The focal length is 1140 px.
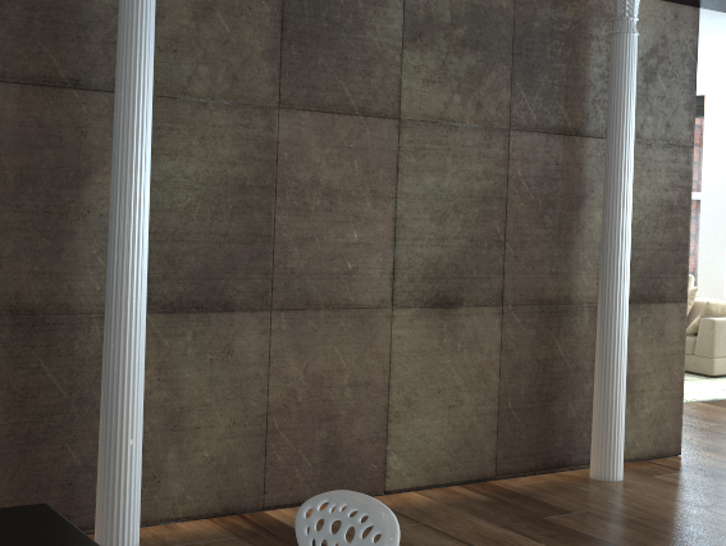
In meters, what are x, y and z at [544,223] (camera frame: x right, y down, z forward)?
(1.06, -0.29, 6.59)

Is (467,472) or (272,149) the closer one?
(272,149)

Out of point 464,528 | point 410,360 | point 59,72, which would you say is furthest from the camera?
point 410,360

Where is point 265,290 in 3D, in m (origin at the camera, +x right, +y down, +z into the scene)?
(-0.48, 0.08, 5.66)

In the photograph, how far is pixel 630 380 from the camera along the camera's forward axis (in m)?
7.04

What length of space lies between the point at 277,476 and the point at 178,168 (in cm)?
162

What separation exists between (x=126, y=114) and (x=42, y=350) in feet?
3.63

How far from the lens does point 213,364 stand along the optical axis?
5542 mm

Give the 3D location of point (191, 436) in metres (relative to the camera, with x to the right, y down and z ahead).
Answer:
(-0.81, 0.78, 5.51)

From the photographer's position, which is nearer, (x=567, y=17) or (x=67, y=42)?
(x=67, y=42)

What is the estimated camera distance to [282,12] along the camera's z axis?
18.4 feet

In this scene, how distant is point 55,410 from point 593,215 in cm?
334

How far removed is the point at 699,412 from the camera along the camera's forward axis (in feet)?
29.6

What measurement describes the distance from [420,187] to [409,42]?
2.55 feet

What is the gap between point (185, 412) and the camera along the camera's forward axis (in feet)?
18.0

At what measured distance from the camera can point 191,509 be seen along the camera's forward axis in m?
5.54

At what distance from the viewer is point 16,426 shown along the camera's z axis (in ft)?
16.6

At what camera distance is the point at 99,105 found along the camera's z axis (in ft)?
16.9

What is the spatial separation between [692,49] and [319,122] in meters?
2.80

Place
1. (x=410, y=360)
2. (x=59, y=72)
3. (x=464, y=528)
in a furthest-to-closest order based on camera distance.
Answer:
(x=410, y=360)
(x=464, y=528)
(x=59, y=72)

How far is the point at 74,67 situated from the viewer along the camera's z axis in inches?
200

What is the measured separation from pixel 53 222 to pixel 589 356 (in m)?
3.33
